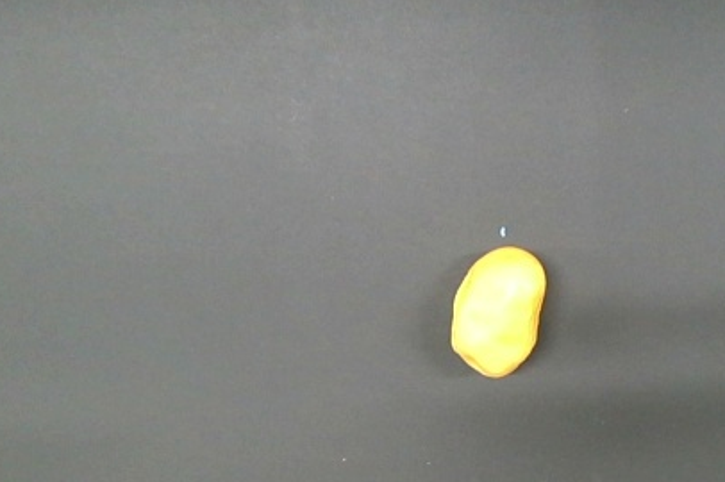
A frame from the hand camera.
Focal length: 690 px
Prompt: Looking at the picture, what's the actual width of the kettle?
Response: not in this picture

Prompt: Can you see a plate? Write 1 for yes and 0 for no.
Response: 0

